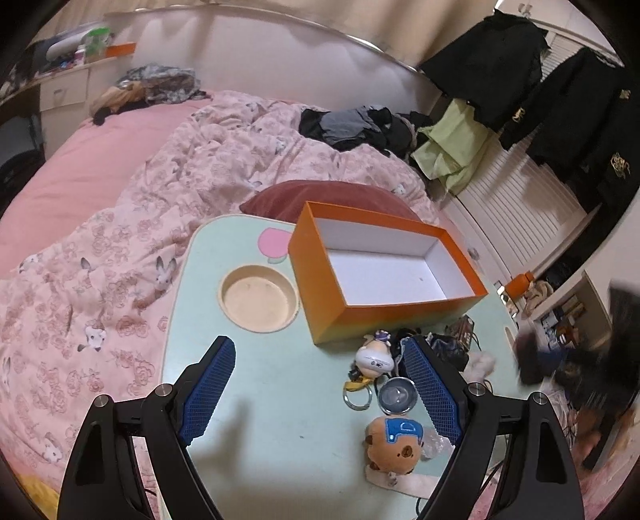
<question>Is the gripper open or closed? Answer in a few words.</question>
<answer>It is open.</answer>
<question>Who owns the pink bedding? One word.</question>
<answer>Unknown</answer>
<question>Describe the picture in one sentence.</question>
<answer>A gripper reaches over a pale green table holding an open box, a round beige dish and a cluster of small trinkets, beside a bed with pink patterned bedding and with dark clothes hanging in the background.</answer>
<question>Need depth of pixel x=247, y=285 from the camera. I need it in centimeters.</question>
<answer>Approx. 24.6 cm.</answer>
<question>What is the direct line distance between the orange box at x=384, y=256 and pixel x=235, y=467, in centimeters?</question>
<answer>Approx. 31.3 cm.</answer>
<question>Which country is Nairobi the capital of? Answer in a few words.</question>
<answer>Kenya</answer>
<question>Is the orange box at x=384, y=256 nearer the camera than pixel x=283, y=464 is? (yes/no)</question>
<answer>No.</answer>
